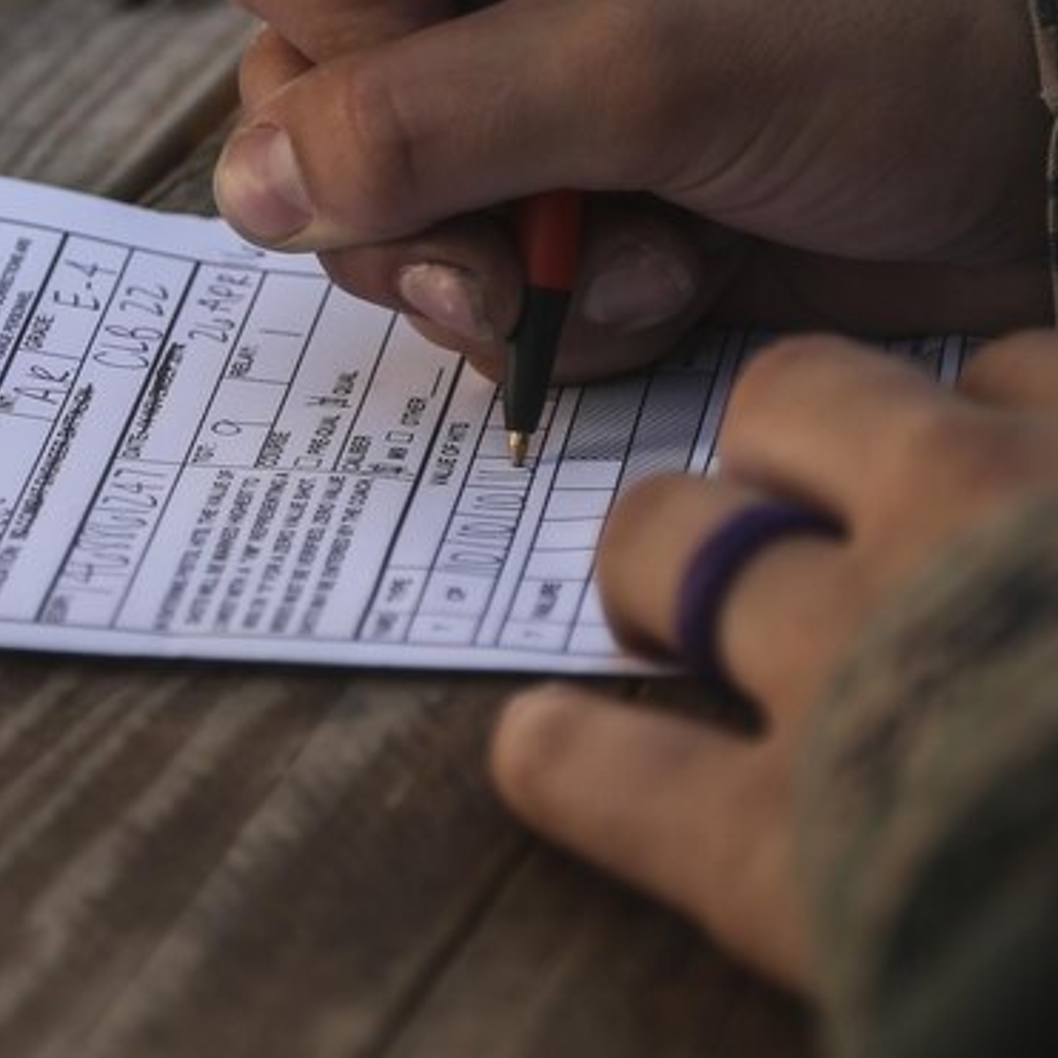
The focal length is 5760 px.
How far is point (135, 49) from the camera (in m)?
0.826
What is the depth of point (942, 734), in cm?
57.6
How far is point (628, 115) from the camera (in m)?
0.702
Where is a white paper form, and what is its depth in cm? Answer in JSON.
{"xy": [192, 457], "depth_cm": 71.3}
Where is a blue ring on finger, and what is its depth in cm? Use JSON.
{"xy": [725, 574], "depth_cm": 63.8}
